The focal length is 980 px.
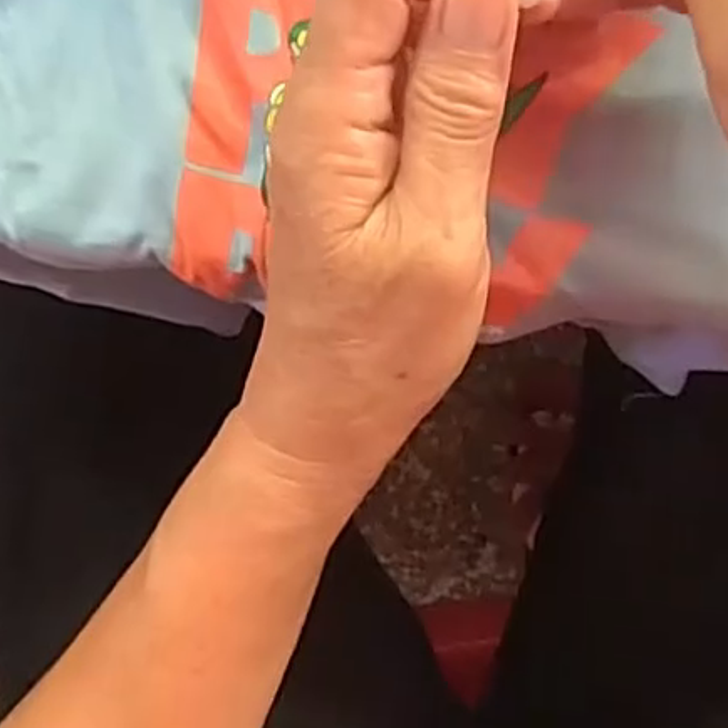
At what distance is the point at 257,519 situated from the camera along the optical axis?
0.254m

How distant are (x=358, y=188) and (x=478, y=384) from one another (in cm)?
62.7

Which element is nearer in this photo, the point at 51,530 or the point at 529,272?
the point at 529,272

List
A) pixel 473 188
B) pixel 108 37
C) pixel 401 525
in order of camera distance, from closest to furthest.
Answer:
1. pixel 473 188
2. pixel 108 37
3. pixel 401 525

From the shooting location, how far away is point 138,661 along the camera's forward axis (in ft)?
0.879

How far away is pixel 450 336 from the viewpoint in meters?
0.229

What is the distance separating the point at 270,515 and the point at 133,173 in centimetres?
10.8

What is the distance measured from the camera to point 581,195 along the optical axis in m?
0.281

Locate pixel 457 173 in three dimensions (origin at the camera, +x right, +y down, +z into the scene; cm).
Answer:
(2.1, -4.3, 21.6)

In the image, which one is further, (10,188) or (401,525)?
(401,525)

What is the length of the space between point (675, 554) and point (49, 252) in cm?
28.4

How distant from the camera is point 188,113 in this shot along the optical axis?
0.284 m

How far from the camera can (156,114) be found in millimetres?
280

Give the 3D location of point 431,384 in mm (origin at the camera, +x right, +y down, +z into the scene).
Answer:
(17, 5, 236)

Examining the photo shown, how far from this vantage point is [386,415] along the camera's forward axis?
238 millimetres

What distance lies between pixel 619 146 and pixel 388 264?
0.099m

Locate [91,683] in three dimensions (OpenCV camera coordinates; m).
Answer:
(-0.073, 0.086, 0.274)

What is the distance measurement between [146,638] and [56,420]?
14.8cm

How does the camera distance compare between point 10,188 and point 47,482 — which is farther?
point 47,482

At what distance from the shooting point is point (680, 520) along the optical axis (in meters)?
0.421

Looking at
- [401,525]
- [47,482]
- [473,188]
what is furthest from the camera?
[401,525]

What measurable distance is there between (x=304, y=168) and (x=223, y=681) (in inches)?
5.64

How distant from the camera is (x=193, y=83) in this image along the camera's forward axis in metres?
0.283
